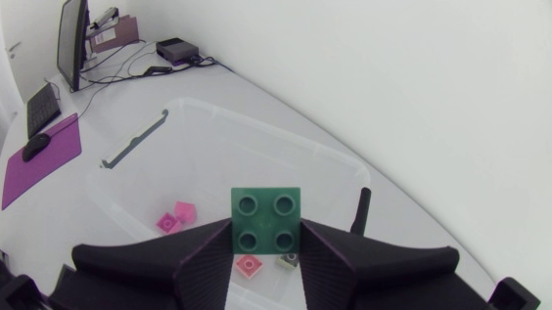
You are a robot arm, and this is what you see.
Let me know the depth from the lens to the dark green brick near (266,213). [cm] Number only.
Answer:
9.7
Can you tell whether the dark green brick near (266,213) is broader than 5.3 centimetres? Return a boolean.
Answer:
False
